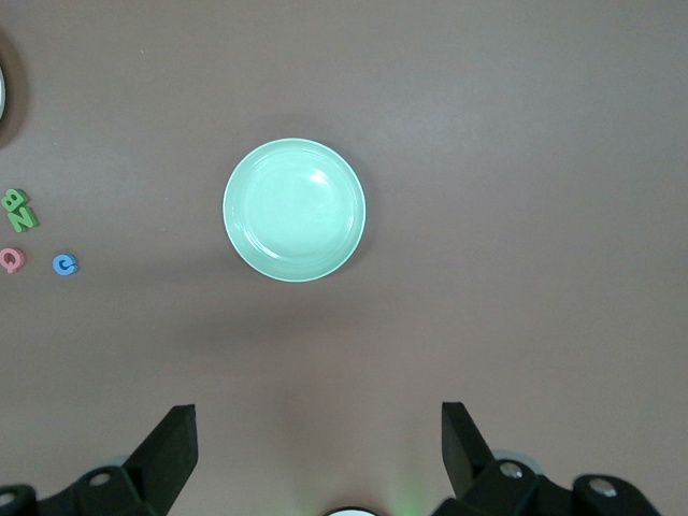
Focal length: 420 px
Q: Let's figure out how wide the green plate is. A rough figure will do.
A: roughly 199 mm
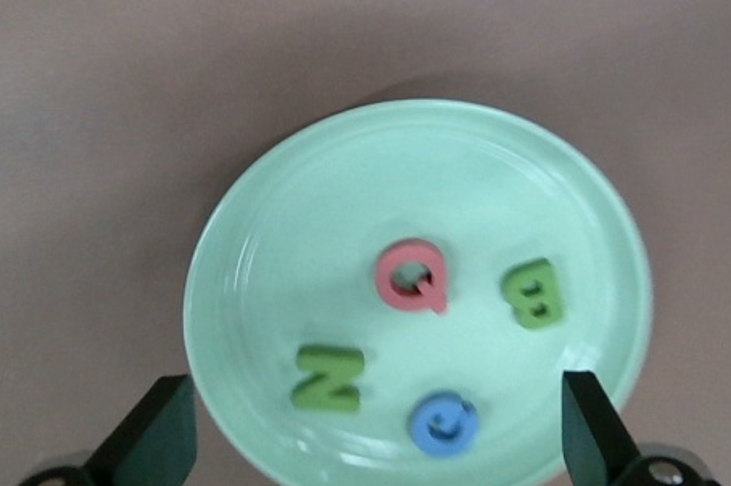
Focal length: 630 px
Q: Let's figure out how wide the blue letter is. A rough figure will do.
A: roughly 32 mm
